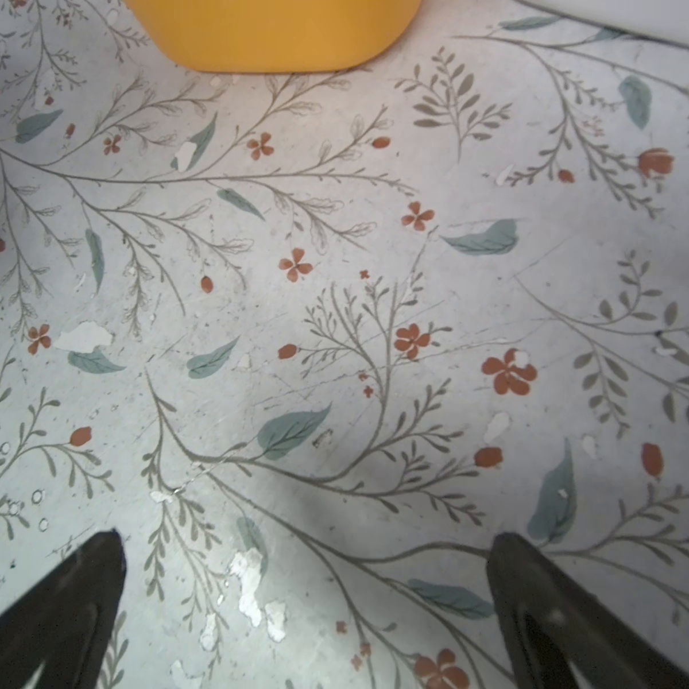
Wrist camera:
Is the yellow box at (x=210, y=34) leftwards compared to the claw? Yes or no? yes
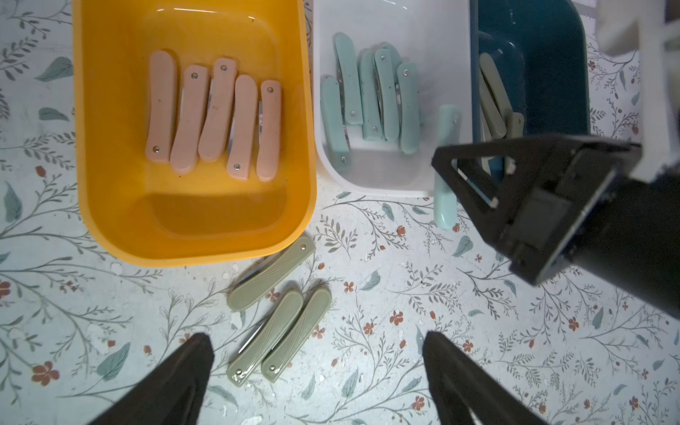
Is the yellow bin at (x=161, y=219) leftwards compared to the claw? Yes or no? yes
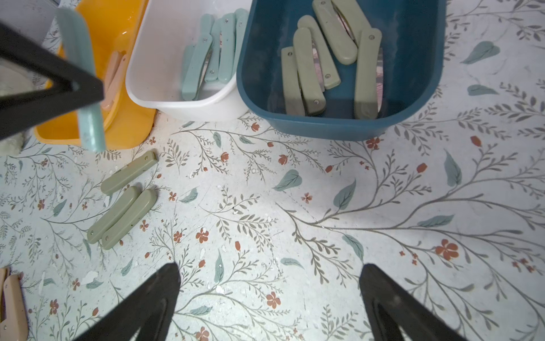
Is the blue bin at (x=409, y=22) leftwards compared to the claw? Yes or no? no
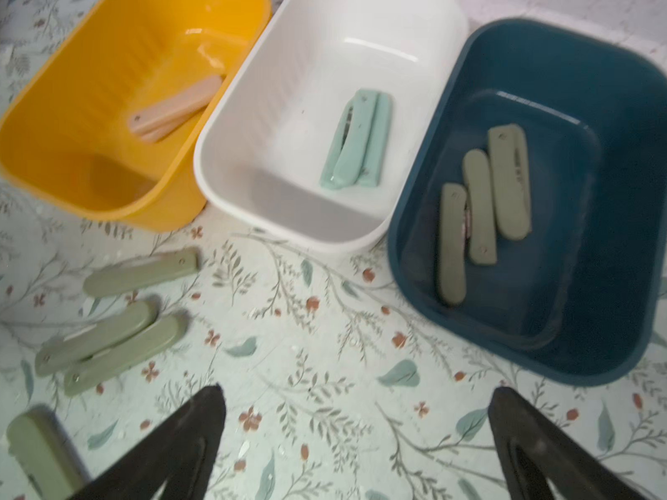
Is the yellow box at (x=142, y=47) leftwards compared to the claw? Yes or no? yes
